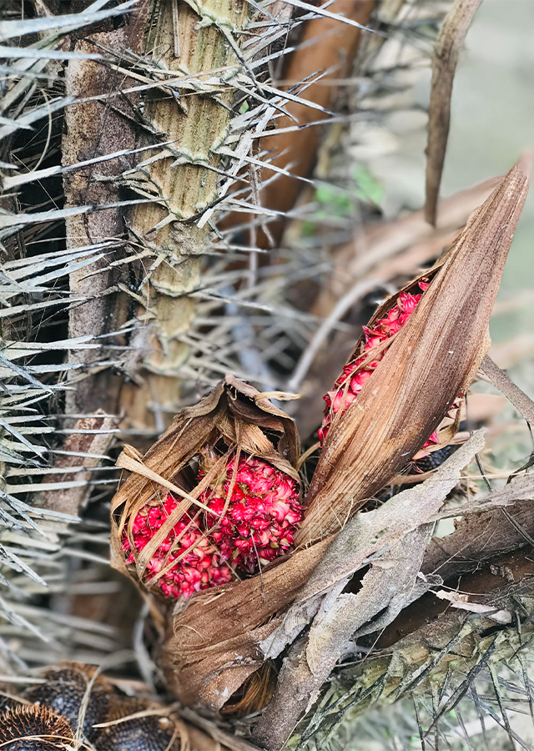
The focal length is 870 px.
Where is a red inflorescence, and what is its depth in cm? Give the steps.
Pixel: (219, 529)
Opposite edges: (128, 564), (298, 491)
Apparent size = √((298 - 128)² + (564 - 491)²) = 185 px
Actual size ≈ 8.9 cm
Distance = focal length × actual size / apparent size = 870 × 8.9 / 185 = 41.9 cm
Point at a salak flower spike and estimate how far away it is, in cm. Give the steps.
Pixel: (366, 368)
Opposite edges: (321, 445), (420, 281)
Apparent size = √((420 - 321)² + (445 - 281)²) = 192 px
Actual size ≈ 9.2 cm
Distance = focal length × actual size / apparent size = 870 × 9.2 / 192 = 41.7 cm
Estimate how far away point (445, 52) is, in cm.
49.8
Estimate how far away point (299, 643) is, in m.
0.41
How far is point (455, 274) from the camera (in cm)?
40.0
